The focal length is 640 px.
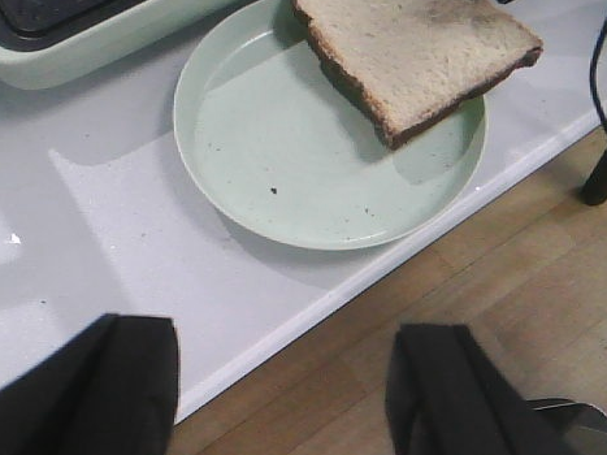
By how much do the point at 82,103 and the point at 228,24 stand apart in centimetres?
10.4

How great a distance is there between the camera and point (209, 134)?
385 millimetres

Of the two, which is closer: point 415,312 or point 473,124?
point 473,124

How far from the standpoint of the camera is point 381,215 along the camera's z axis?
1.198ft

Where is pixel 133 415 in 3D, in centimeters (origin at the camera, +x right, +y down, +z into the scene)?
(-2.4, 2.6, 8.8)

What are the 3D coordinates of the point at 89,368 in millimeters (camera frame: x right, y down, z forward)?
(-32, 21, 96)

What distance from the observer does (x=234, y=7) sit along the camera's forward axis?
1.385 ft

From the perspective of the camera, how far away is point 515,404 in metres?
0.09

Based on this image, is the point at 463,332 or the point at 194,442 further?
the point at 194,442

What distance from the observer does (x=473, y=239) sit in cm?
122.9

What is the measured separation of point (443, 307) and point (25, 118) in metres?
0.91

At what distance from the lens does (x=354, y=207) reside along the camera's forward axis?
1.204 feet

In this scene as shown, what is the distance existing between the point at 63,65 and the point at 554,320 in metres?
1.03

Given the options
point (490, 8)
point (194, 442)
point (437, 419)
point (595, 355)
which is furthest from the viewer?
point (595, 355)

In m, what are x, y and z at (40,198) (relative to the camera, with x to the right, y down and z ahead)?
(-0.154, -0.017, 0.371)

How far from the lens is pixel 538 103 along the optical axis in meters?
0.41

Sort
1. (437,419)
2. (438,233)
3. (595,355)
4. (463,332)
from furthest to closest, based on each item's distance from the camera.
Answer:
(595,355) → (438,233) → (463,332) → (437,419)

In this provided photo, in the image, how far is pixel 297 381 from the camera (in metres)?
1.11

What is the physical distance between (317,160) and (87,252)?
0.14 metres

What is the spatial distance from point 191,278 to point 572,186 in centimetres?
110.5

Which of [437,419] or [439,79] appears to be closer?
[437,419]

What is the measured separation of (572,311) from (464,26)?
0.92 metres

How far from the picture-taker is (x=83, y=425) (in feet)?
0.28
